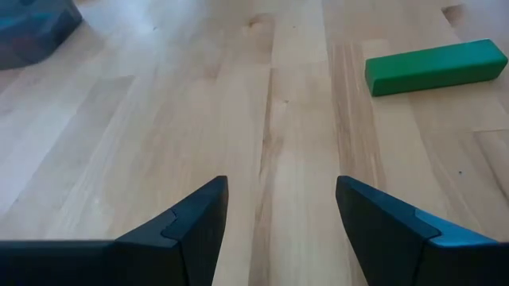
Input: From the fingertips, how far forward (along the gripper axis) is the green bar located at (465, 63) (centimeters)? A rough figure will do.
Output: 7 cm
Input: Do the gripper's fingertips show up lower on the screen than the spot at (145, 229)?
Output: no
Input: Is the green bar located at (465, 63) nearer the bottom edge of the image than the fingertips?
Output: no
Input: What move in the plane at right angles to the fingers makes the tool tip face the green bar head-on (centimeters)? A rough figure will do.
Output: 12 cm to the right / 5 cm up
